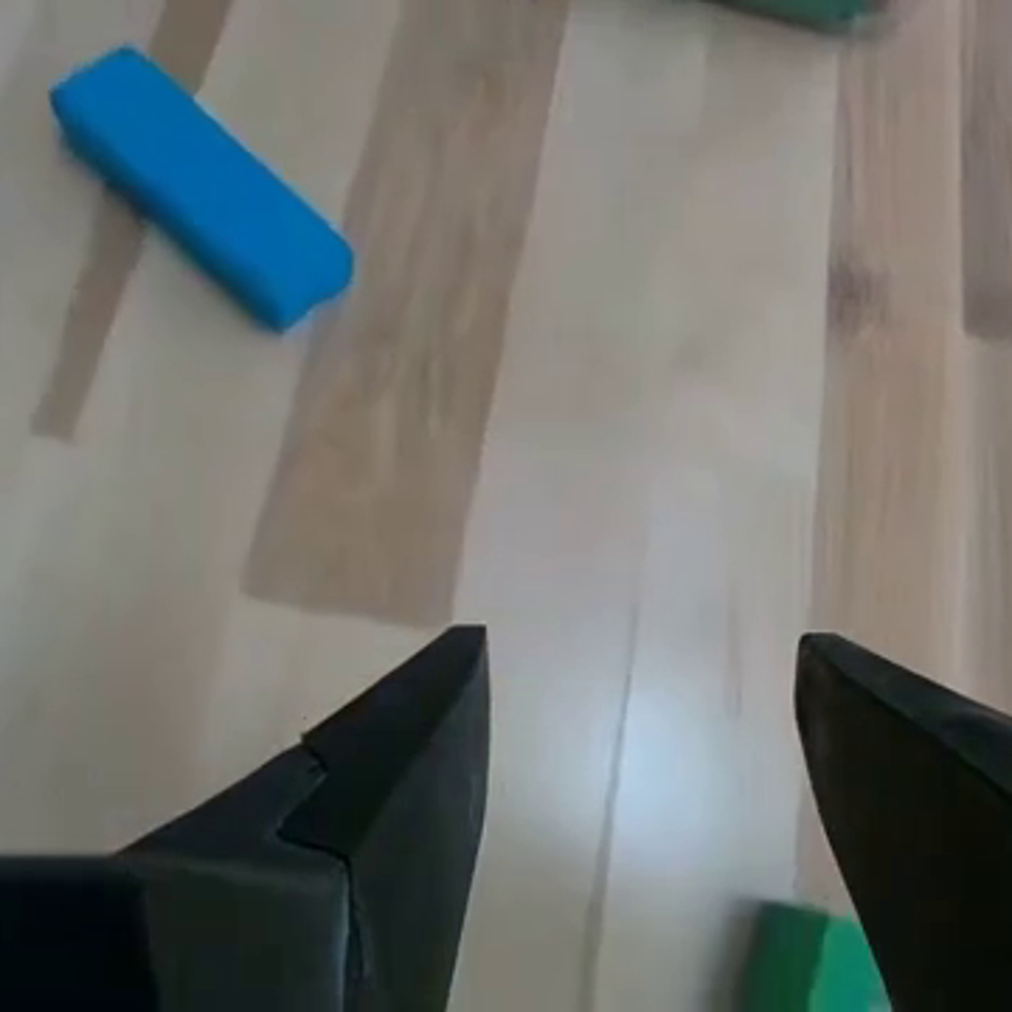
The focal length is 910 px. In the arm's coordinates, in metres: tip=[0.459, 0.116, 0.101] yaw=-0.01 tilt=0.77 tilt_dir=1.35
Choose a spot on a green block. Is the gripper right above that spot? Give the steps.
Green block: pixel (813, 971)
Spot straight below the gripper: (529, 763)
Offset right in the image ≈ 0.052 m
Offset up in the image ≈ -0.040 m
Image right, in the arm's axes = (cos(yaw), sin(yaw)) = (cos(-0.01), sin(-0.01)) = (1.000, -0.010)
Image up, in the arm's axes = (-sin(yaw), cos(yaw)) = (0.010, 1.000)
Move = offset right × image right + offset up × image up = 0.052 × (1.000, -0.010) + (-0.040) × (0.010, 1.000) = (0.052, -0.041) m
Goal = tip + move = (0.459, 0.116) + (0.052, -0.041) = (0.511, 0.075) m
Distance to move = √(0.052² + (-0.041)²) = 0.066 m
Lined up (within 0.02 m)? 0.066 ≥ 0.02, so no
